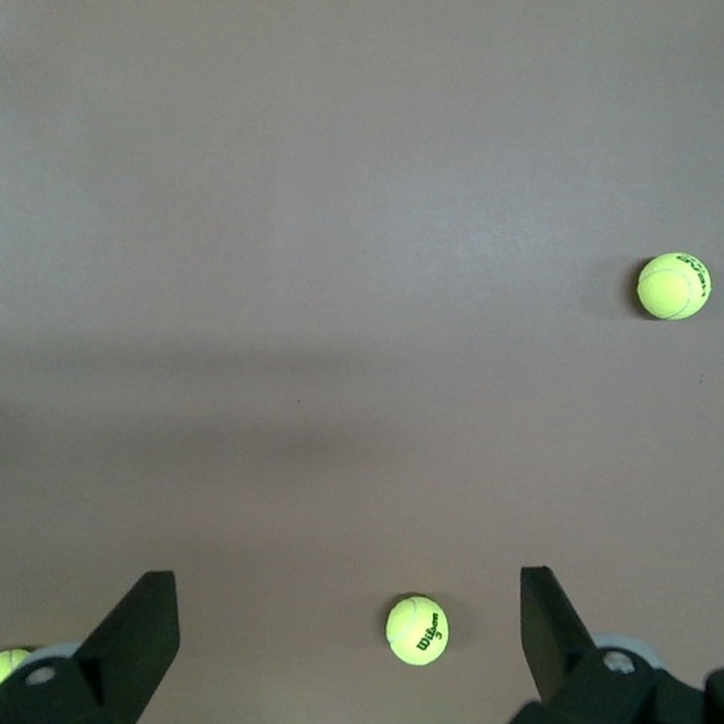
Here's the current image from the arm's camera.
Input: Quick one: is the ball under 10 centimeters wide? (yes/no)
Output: Yes
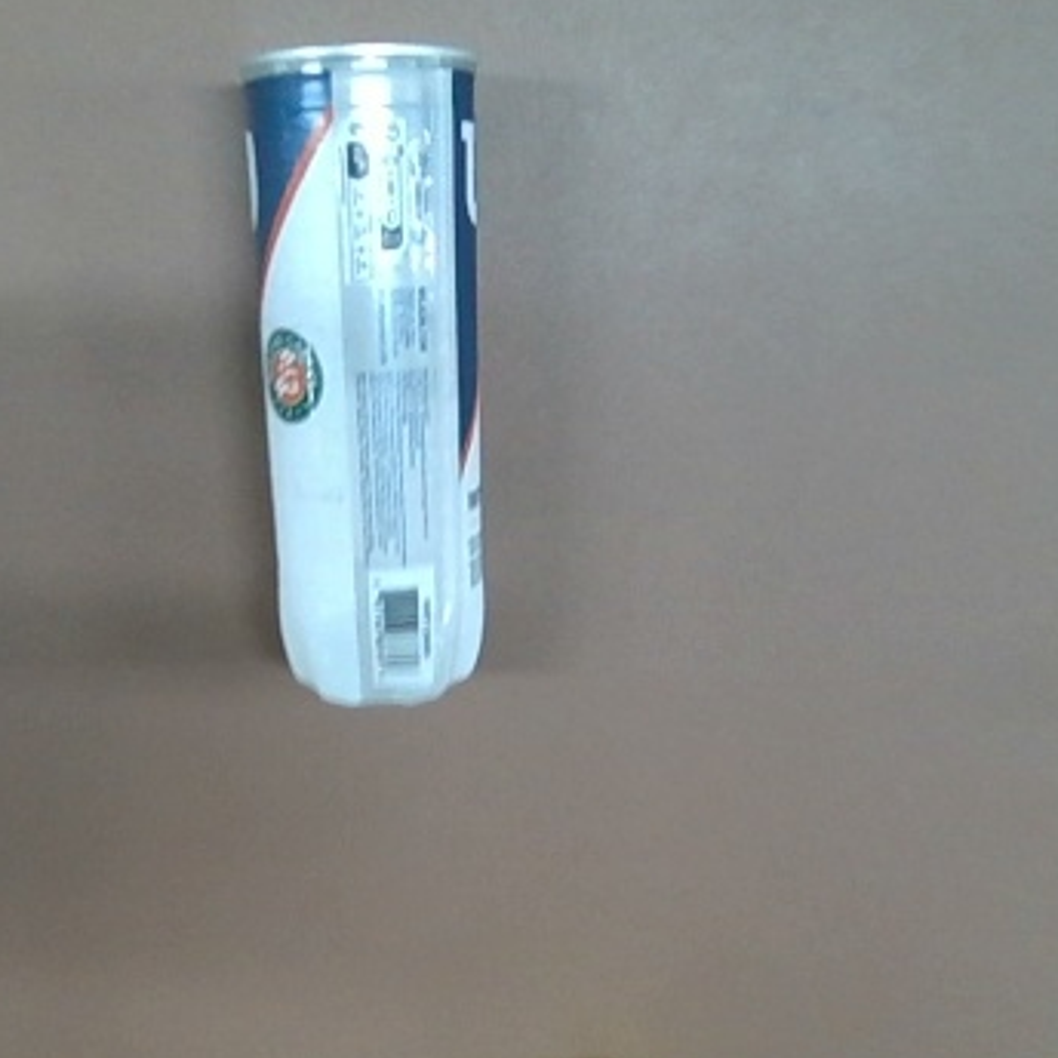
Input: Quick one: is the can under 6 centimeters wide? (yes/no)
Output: No
